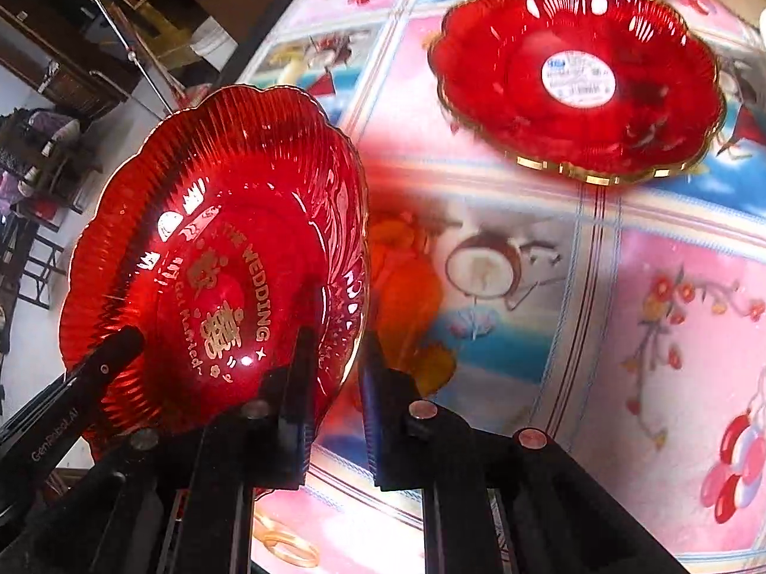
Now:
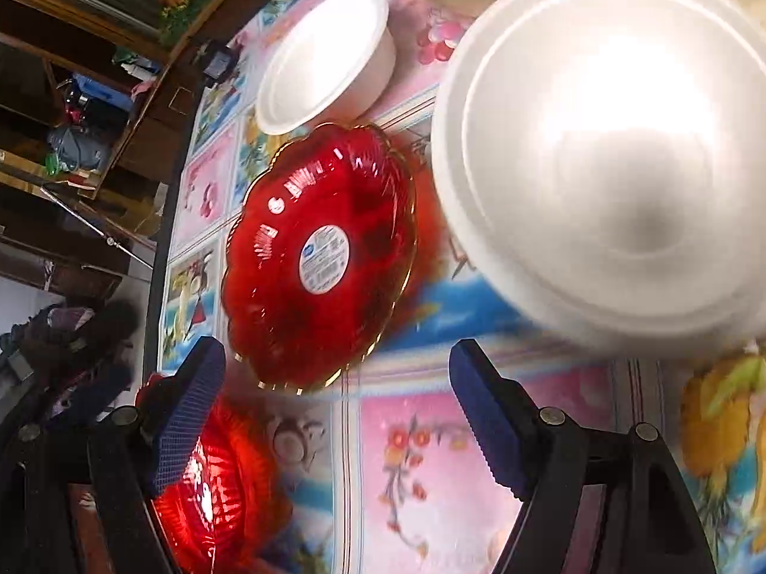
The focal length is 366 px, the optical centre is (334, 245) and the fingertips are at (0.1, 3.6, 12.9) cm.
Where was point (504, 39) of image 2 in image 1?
out of view
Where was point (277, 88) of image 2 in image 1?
out of view
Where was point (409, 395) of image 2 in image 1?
[677, 241]
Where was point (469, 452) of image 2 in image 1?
[724, 318]
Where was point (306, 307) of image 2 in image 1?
[552, 110]
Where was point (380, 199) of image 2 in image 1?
[654, 61]
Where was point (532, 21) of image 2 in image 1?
out of view
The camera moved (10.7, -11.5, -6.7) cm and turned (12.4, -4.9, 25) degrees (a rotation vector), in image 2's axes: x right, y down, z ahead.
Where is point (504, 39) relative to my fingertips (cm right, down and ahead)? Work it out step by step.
In image 1: out of view, so can't triangulate
Depth by eye ~ 12.3 cm
Right of the camera ~ 7.1 cm
Down from the camera ~ -8.6 cm
Offset = (right, down, depth) - fingertips = (7.1, -8.6, 12.3) - (0.1, 3.6, 12.9) = (7.0, -12.2, -0.6) cm
Is that point where the fingertips would close? no
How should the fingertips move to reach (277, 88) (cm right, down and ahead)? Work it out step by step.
In image 1: out of view, so can't triangulate
Depth by eye ~ 27.0 cm
Right of the camera ~ -4.5 cm
Down from the camera ~ -12.5 cm
Offset = (right, down, depth) - fingertips = (-4.5, -12.5, 27.0) - (0.1, 3.6, 12.9) = (-4.6, -16.1, 14.1) cm
Is that point where the fingertips would close? no
